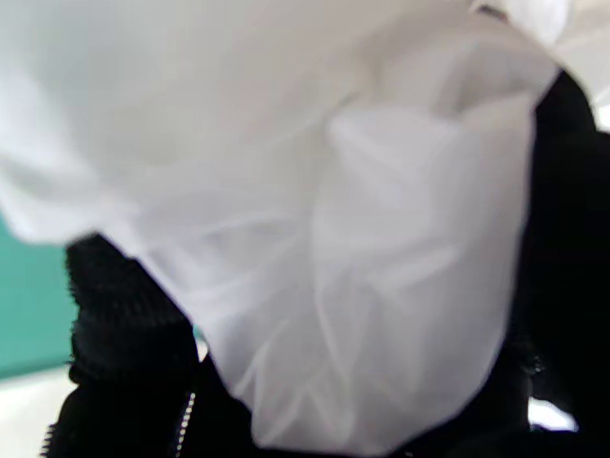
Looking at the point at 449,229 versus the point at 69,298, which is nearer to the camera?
the point at 449,229

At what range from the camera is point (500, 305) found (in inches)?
2.81

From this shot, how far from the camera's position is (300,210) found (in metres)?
0.08

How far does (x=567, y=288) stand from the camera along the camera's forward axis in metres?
0.06

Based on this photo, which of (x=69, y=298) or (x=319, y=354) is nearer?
(x=319, y=354)

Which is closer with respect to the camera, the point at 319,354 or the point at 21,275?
the point at 319,354

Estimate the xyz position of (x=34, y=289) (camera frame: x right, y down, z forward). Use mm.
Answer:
(-98, 22, 169)

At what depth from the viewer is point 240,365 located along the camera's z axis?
3.18 inches

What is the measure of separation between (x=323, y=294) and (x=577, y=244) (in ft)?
0.13

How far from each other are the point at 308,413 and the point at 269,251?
0.03m

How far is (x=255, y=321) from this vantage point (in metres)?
0.08

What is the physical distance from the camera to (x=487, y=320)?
0.07 m

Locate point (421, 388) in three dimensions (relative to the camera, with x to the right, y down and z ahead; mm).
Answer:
(20, 27, 73)

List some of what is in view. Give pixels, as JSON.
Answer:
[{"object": "white gloves", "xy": [350, 217]}]

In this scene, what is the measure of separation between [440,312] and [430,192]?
0.02 meters

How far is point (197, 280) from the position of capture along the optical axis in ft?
0.26

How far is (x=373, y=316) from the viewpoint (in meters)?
0.07

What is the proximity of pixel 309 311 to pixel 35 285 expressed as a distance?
0.14m
